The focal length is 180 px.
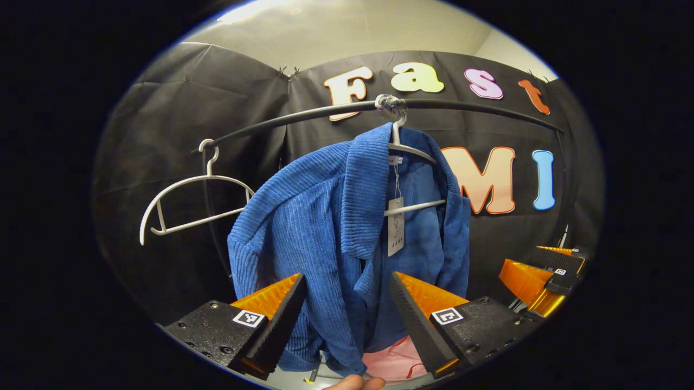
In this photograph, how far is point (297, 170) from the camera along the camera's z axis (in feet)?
0.47

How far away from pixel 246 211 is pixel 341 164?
0.314 feet

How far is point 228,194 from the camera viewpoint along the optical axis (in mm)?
538

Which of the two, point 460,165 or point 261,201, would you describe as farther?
point 460,165

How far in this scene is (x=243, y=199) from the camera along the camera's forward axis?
2.008ft

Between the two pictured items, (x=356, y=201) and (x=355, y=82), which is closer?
(x=356, y=201)

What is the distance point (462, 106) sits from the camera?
0.604 feet

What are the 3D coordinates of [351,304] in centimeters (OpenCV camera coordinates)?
(0.5, 12.7, 15.1)

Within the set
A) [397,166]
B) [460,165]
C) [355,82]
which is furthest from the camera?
[355,82]

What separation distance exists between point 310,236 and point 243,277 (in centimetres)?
7.0

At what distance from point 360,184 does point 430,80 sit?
0.73 m

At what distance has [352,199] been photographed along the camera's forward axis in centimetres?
14.9

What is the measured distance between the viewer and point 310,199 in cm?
14.2

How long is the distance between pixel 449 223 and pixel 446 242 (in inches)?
1.40

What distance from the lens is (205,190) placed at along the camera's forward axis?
27.3 cm

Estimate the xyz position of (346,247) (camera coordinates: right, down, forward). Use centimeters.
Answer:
(-0.1, 4.8, 14.3)

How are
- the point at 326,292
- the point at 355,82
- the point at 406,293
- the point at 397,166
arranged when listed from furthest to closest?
the point at 355,82 → the point at 397,166 → the point at 326,292 → the point at 406,293

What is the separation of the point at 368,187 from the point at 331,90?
2.610ft

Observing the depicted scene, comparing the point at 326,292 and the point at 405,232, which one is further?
the point at 405,232

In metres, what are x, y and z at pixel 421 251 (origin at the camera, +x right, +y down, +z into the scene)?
(0.111, 0.090, 0.233)

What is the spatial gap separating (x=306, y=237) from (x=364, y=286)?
3.10 inches

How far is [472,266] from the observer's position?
52.8 centimetres

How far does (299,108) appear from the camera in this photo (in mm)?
758
